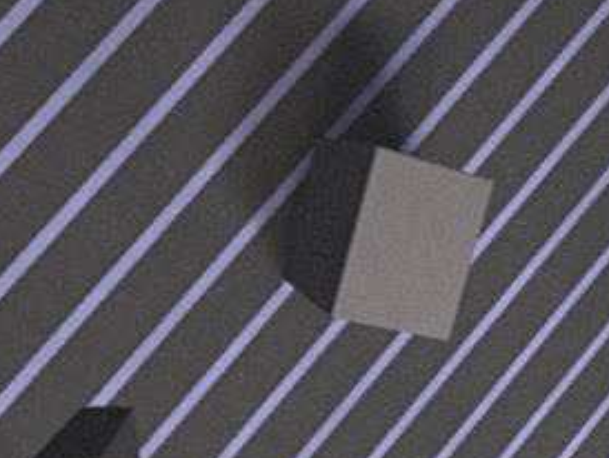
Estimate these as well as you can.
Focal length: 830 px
> Give the depth of the surface at (381, 294) relative to the camera. Answer in m. Tell me briefly.
Roughly 0.259 meters.
> Is the surface at (547, 152) nearer to the point the photo was taken from than the block at pixel (385, 236)?
no
> How far away does the surface at (474, 407) sit from the point where this was shot? Answer in m. Tell me briefly.
About 0.350 meters.
